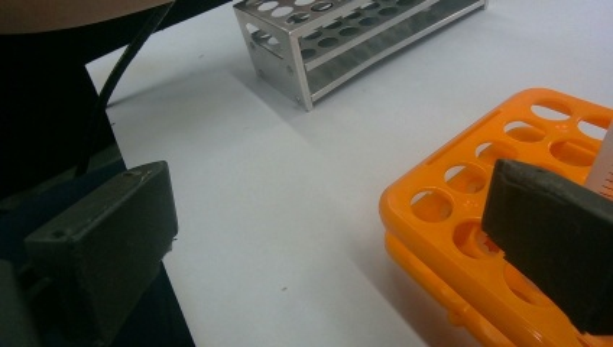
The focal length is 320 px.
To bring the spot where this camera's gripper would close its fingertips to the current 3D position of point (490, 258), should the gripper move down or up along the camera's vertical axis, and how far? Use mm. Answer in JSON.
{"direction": "down", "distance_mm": 26}

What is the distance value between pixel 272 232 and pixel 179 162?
4.67 inches

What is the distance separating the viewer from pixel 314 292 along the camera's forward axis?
171 mm

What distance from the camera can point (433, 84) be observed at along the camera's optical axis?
0.27 metres

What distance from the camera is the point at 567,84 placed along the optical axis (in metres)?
0.24

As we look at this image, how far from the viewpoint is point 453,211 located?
133 millimetres

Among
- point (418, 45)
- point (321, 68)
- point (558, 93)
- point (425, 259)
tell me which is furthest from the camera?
point (418, 45)

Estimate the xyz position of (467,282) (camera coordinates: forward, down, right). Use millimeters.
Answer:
(115, 40, 60)

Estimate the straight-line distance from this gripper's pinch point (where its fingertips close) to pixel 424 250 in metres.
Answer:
0.05

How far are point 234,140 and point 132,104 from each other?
0.17m

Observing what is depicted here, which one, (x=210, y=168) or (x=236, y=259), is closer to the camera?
(x=236, y=259)

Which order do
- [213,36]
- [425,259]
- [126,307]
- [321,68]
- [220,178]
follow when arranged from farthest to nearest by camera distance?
1. [213,36]
2. [321,68]
3. [220,178]
4. [425,259]
5. [126,307]

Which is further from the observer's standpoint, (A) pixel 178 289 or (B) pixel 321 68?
(B) pixel 321 68

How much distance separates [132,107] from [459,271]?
360 millimetres

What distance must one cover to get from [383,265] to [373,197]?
48 mm

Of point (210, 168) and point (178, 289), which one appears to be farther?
point (210, 168)

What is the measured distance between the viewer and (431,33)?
0.33 metres

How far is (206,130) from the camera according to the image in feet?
0.96

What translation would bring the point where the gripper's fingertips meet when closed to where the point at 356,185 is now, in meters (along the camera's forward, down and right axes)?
(0.103, 0.002, 0.026)

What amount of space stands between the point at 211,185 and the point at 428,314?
0.561 ft

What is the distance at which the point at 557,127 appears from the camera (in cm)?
15.2

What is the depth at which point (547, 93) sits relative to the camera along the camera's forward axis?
0.17 metres

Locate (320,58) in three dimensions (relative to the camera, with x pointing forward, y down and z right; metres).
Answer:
(0.256, -0.093, 0.012)

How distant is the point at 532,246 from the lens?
7.3 centimetres

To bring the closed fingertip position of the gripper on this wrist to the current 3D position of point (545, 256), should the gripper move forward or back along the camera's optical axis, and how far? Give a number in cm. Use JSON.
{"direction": "back", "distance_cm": 4.2}

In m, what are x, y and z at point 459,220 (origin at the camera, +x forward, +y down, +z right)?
(0.129, 0.020, 0.063)

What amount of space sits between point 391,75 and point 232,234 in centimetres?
20.2
